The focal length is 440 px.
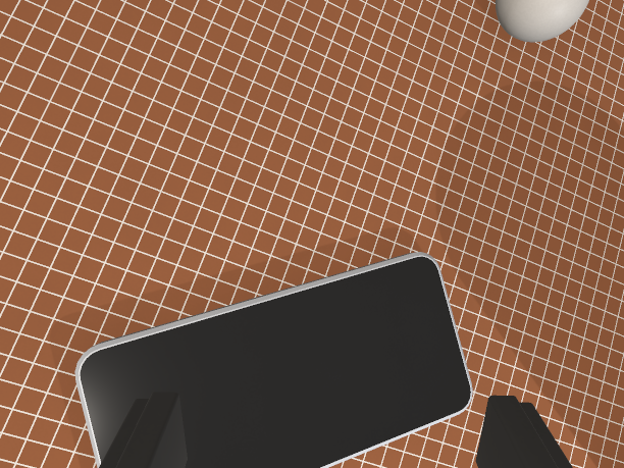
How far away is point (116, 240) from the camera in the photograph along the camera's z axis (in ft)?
0.538

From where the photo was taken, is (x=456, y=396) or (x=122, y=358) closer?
(x=122, y=358)

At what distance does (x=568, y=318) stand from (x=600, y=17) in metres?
0.158

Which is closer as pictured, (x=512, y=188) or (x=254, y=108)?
(x=254, y=108)

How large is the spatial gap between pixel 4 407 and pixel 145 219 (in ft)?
0.260

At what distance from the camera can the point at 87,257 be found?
161 mm

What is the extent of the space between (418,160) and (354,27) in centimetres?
6.6

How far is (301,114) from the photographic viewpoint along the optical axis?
18.5 cm

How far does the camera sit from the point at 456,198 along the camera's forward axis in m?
0.198

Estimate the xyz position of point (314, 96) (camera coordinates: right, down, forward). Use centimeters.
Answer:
(0.1, -5.9, 18.7)

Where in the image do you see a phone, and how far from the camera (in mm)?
[293, 372], 167 mm

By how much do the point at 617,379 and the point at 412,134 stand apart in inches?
6.11

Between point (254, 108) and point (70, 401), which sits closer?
point (70, 401)

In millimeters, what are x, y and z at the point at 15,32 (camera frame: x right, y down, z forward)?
(-110, -75, 162)

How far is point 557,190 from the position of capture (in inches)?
8.33

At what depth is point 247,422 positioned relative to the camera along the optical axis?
6.35 inches

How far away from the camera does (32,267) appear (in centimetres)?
15.7

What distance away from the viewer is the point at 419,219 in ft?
0.634

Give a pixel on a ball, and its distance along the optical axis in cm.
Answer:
(539, 10), 18.3 cm
